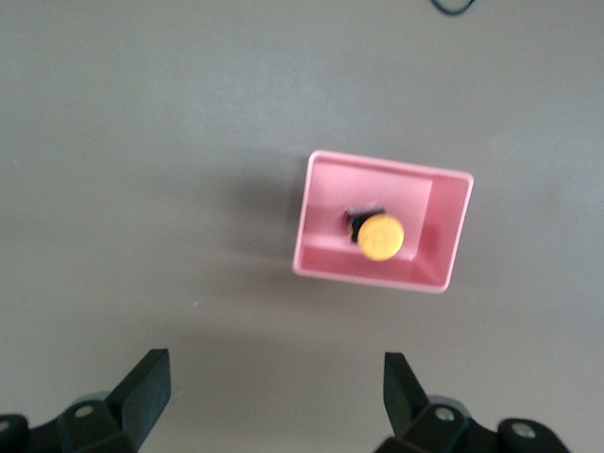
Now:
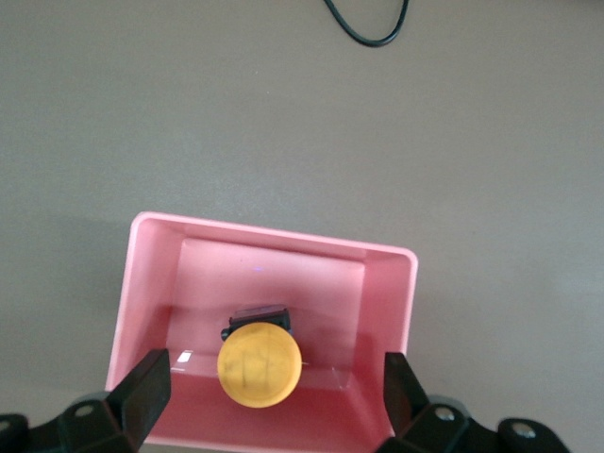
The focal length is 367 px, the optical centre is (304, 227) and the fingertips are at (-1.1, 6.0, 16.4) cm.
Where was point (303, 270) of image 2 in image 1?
[391, 183]
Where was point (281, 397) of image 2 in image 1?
[391, 255]
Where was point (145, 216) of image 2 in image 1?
[316, 153]
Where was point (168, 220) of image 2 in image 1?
[323, 155]
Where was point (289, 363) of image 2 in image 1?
[397, 237]
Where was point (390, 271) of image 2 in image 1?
[452, 187]
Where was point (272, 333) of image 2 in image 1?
[389, 220]
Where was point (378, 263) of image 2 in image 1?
[444, 181]
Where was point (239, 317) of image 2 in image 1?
[355, 212]
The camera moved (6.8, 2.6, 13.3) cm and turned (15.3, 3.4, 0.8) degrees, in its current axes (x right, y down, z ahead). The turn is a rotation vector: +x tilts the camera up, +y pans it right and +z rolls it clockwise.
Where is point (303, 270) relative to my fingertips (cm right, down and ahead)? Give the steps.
Same point in image 1: (391, 183)
Lens distortion: small
Without the rotation = (391, 183) rotated by (-15.3, -3.4, -0.8) degrees = (368, 281)
Parallax in x = 368 - 303 = 65 px
Pixels from centre = 368 - 304 = 64 px
Depth = (focal length * move right - pixels from centre * move ahead) / parallax = (367 * 6.8 - 64 * 13.3) / 65 = (2495.6 - 851.2) / 65 = 1644.4 / 65 = 25.3 cm
Right of the camera = (x - centre x) * depth / focal length = (303 - 304) * 25.3 / 367 = -0.1 cm
Down from the camera = (y - centre y) * depth / focal length = (270 - 227) * 25.3 / 367 = 3.0 cm
Offset = (right, down, depth) - fingertips = (-0.1, 3.0, 25.3) - (-1.1, 6.0, 16.4) = (1.0, -3.0, 8.9) cm
Would the fingertips close on that exact spot? no
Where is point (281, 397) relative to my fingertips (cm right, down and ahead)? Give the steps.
Same point in image 1: (391, 255)
Lens distortion: small
Without the rotation = (391, 255) rotated by (-15.3, -3.4, -0.8) degrees = (374, 356)
Parallax in x = 374 - 281 = 93 px
Pixels from centre = 374 - 304 = 70 px
Depth = (focal length * move right - pixels from centre * move ahead) / parallax = (367 * 6.8 - 70 * 13.3) / 93 = (2495.6 - 931) / 93 = 1564.6 / 93 = 16.8 cm
Right of the camera = (x - centre x) * depth / focal length = (281 - 304) * 16.8 / 367 = -1.1 cm
Down from the camera = (y - centre y) * depth / focal length = (397 - 227) * 16.8 / 367 = 7.8 cm
Offset = (right, down, depth) - fingertips = (-1.1, 7.8, 16.8) - (-1.1, 6.0, 16.4) = (0.0, 1.8, 0.4) cm
Would the fingertips close on that exact spot? no
